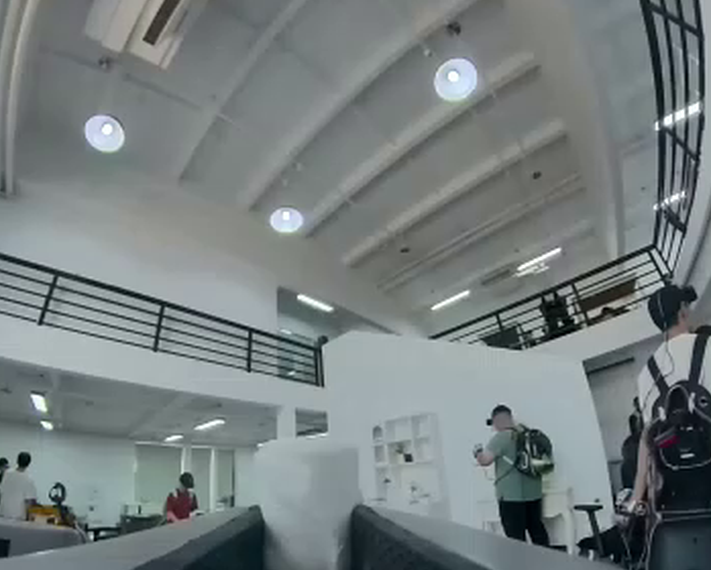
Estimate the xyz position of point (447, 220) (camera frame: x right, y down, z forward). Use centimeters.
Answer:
(197.6, -141.7, 677.0)

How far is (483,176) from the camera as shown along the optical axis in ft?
18.971

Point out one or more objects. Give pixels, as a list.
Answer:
- backpack (687,438)
- tube (304,558)

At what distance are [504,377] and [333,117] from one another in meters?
4.333

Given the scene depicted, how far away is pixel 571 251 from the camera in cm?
735.5

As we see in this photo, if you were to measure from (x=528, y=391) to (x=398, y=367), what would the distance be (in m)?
1.827

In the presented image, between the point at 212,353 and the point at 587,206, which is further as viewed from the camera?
the point at 587,206

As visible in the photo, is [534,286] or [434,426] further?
[534,286]

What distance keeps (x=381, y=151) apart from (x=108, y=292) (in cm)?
486.6

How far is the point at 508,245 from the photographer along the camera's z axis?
290.62 inches

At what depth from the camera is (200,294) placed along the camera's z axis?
456.7 centimetres

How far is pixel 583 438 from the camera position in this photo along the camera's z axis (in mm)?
2658

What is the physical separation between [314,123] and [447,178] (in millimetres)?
2801

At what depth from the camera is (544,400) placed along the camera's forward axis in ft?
10.136

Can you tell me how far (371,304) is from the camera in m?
7.761

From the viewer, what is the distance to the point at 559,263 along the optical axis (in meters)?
7.585

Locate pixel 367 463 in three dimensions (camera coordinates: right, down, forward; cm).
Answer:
(22.9, 252.8, 392.1)

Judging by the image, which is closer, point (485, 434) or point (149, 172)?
point (485, 434)
